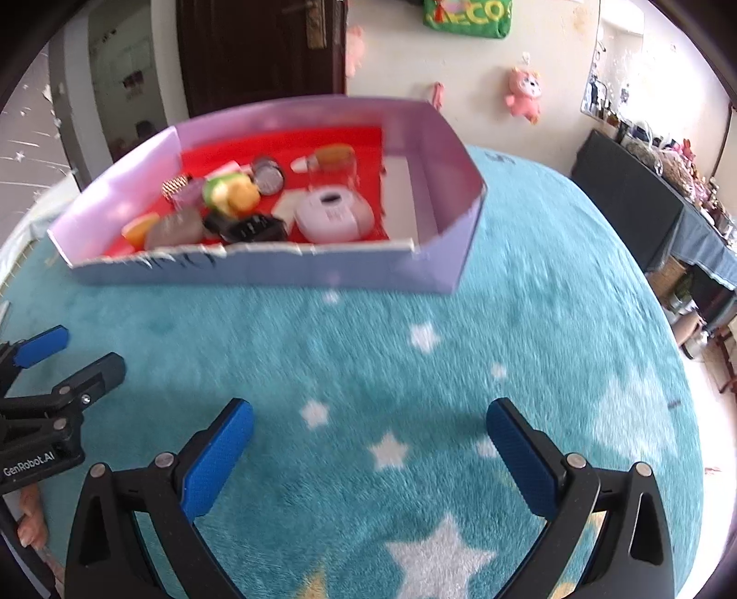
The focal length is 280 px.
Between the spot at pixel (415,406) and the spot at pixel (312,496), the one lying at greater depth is the spot at pixel (415,406).
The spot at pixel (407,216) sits 0.200 m from the camera.
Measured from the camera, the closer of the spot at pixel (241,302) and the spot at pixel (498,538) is the spot at pixel (498,538).
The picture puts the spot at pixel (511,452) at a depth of 0.082 m.
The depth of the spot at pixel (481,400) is 0.118 m.
